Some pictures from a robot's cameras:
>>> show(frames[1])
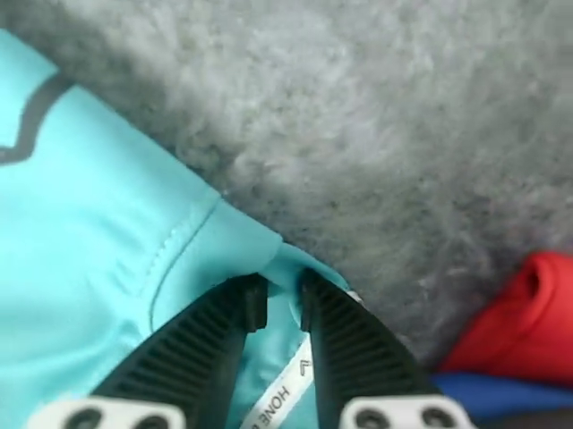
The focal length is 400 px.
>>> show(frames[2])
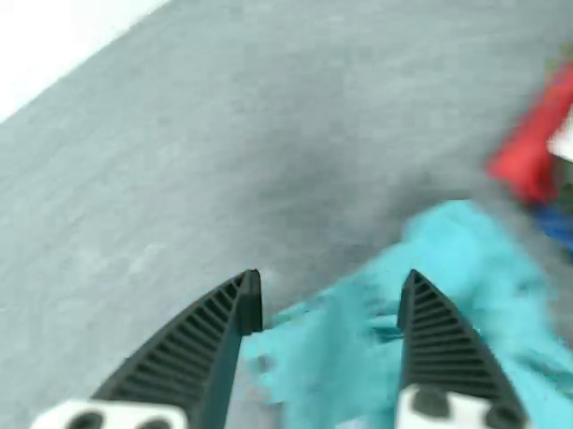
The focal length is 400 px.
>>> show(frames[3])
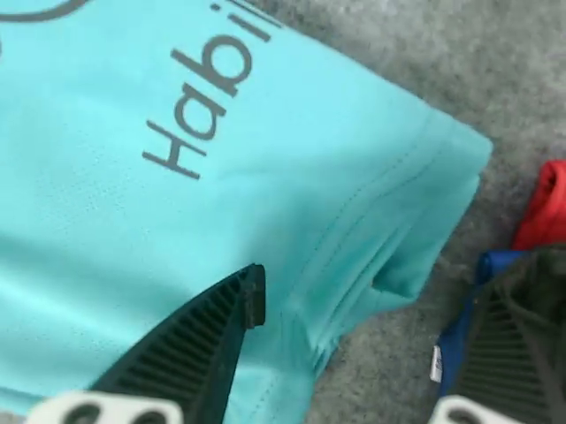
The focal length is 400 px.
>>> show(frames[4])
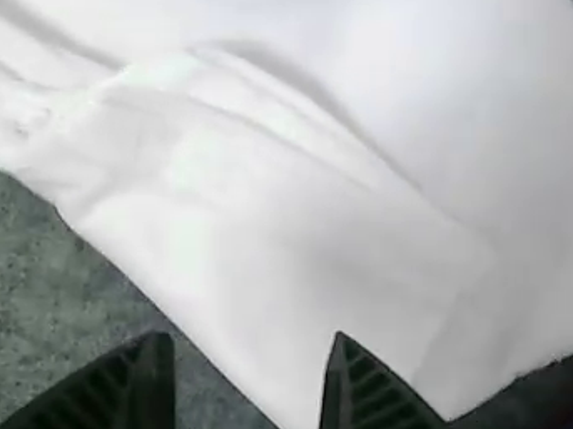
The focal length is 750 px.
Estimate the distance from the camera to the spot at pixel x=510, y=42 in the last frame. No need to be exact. Close to 21 centimetres.
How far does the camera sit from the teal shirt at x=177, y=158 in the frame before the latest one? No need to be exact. 13 centimetres or so.
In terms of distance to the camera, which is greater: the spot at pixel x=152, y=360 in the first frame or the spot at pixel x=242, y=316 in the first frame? The spot at pixel x=242, y=316 in the first frame, I'd say.
